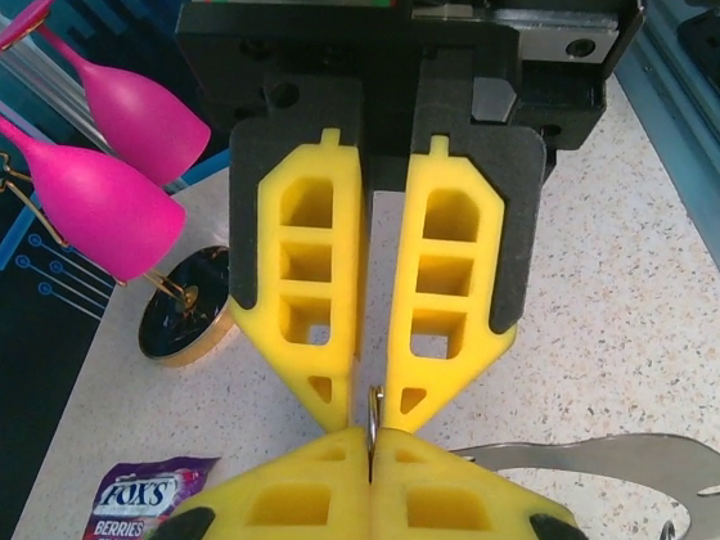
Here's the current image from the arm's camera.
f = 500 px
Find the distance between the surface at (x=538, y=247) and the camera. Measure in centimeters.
39.6 centimeters

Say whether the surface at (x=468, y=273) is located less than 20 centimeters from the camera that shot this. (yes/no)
yes

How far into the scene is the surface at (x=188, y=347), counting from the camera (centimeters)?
53.1 centimeters

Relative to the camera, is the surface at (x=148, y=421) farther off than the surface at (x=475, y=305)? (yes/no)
yes

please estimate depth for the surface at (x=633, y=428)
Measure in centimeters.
28.9 centimeters

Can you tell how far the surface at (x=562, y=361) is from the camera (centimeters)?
33.4 centimeters

